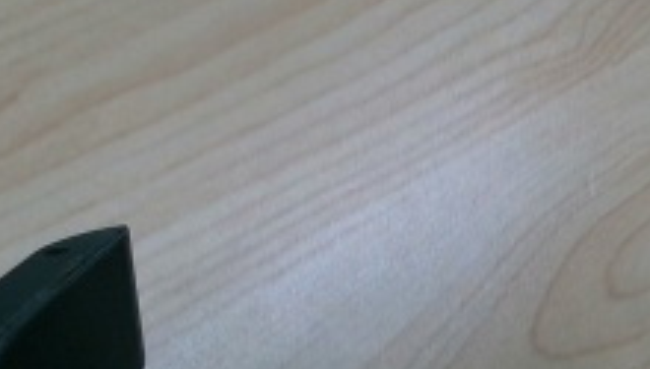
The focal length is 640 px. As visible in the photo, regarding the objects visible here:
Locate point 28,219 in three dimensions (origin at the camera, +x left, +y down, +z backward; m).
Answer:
(0.067, 0.008, -0.147)

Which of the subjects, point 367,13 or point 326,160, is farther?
point 367,13

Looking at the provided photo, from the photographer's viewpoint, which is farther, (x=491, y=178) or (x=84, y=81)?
(x=84, y=81)

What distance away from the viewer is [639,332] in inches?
4.91

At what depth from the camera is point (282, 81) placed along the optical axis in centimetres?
16.7

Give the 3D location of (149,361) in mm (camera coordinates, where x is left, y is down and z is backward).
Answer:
(35, 35, -127)

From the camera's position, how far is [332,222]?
0.143 metres

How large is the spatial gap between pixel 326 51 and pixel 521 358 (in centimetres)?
9.4

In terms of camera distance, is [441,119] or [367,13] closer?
[441,119]

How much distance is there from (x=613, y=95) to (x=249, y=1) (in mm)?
102

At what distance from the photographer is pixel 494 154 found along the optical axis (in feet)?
0.497

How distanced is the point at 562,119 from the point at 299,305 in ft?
0.262

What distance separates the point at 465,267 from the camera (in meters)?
0.135

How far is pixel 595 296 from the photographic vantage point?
13.0 centimetres

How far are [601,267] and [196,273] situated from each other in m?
0.087

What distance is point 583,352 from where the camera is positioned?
12.3 cm

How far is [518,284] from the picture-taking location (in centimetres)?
13.2

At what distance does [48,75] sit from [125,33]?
23 millimetres

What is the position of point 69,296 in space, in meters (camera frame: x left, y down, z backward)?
(0.030, 0.013, -0.075)

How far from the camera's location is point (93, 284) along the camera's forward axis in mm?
80

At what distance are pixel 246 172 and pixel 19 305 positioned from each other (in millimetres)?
85
